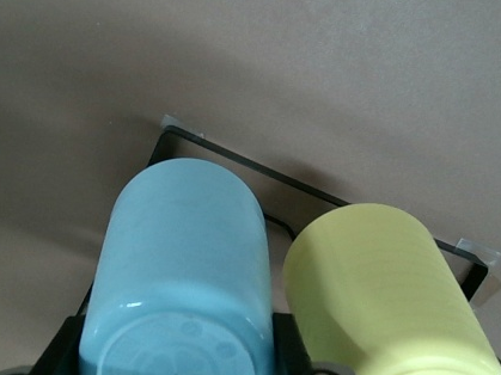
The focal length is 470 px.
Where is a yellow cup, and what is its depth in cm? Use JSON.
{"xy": [385, 307], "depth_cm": 16.6}
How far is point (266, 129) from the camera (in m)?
0.285
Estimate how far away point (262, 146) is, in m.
0.288
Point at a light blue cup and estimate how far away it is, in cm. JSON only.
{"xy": [179, 302], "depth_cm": 12.5}
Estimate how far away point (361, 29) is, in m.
0.268
